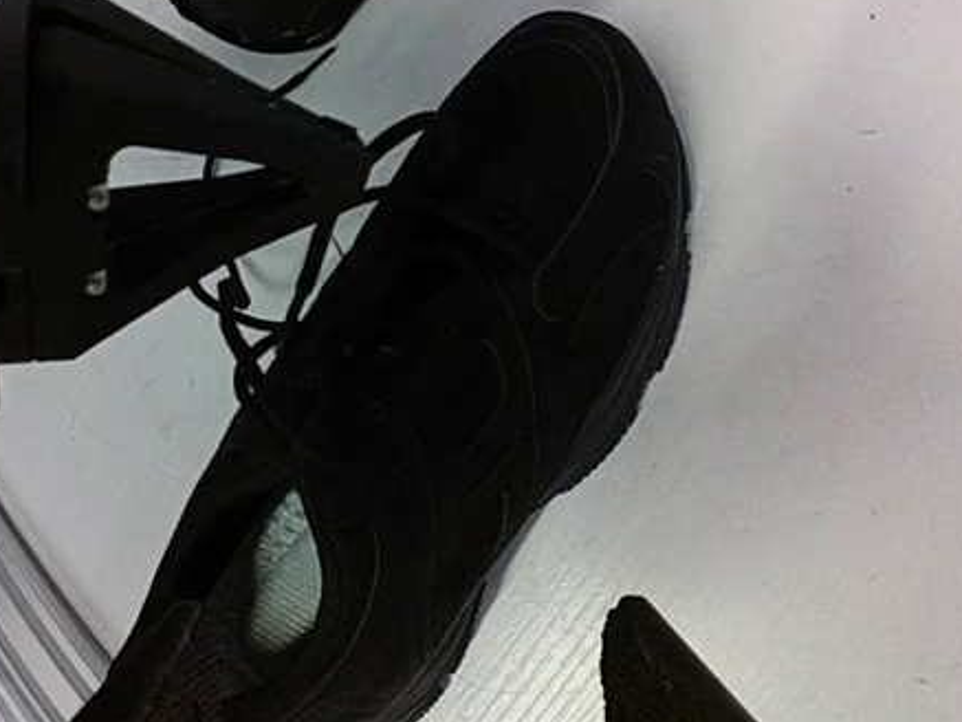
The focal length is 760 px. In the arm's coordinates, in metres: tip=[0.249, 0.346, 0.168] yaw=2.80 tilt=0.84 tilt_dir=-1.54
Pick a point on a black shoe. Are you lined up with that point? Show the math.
Black shoe: at (474, 359)
Going straight down, the gripper lands at: (603, 536)
Gap right in the picture ≈ -0.022 m
Gap up in the picture ≈ 0.054 m
Picture right, in the arm's axes = (cos(yaw), sin(yaw)) = (cos(2.80), sin(2.80)) = (-0.942, 0.335)
Picture up, in the arm's axes = (-sin(yaw), cos(yaw)) = (-0.335, -0.942)
Move = gap right × picture right + gap up × picture up = -0.022 × (-0.942, 0.335) + 0.054 × (-0.335, -0.942) = (0.003, -0.058) m
Target = tip + move = (0.249, 0.346) + (0.003, -0.058) = (0.252, 0.288) m
Length of the move = √(0.003² + (-0.058)²) = 0.058 m
Lined up (within 0.02 m)? 0.058 ≥ 0.02, so no
